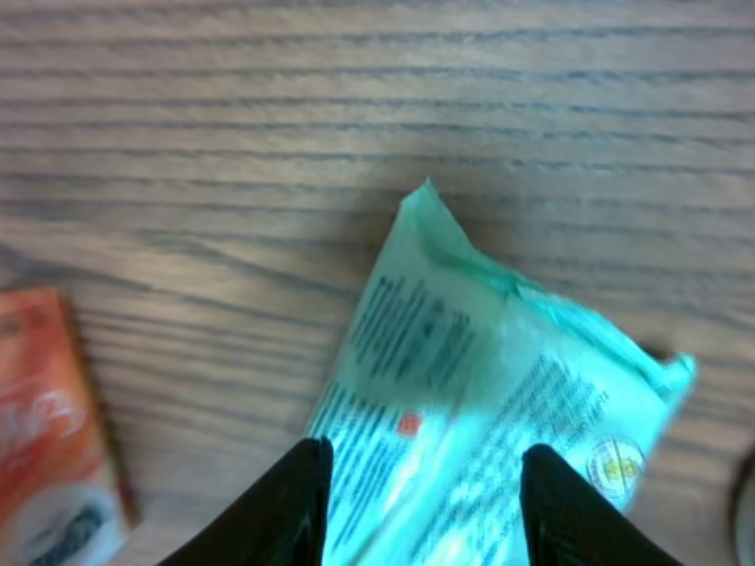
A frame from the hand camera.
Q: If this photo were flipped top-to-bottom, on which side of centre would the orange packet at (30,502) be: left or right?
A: Left.
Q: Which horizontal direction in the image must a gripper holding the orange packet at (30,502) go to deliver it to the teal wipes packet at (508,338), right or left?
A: Right.
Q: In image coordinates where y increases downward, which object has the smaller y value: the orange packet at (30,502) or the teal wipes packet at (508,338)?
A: The teal wipes packet.
